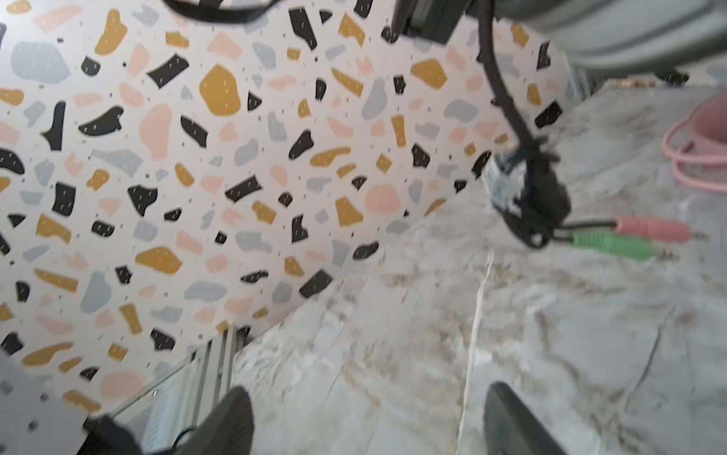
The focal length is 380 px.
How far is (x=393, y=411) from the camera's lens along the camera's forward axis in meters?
0.356

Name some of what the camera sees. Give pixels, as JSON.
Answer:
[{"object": "black cord", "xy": [495, 78]}]

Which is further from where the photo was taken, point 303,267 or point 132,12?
point 303,267

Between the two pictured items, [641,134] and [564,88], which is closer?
[641,134]

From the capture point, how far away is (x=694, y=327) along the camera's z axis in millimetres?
274

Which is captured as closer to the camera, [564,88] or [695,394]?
[695,394]

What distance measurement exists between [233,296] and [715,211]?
61.2 centimetres

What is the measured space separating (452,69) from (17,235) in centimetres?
67.2

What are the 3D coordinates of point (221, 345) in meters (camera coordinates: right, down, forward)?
(-0.220, 0.167, 0.608)

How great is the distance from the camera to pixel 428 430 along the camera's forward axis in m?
0.325

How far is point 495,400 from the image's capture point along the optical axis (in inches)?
3.58

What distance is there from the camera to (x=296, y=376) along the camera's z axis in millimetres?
462

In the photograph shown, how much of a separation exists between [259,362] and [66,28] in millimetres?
475

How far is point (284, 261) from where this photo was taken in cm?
62.9

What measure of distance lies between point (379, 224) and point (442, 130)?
184mm

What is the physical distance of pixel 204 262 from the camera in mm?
599

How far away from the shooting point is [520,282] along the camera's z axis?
0.385 metres

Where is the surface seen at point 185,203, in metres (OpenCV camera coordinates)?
(-0.265, -0.035, 0.565)
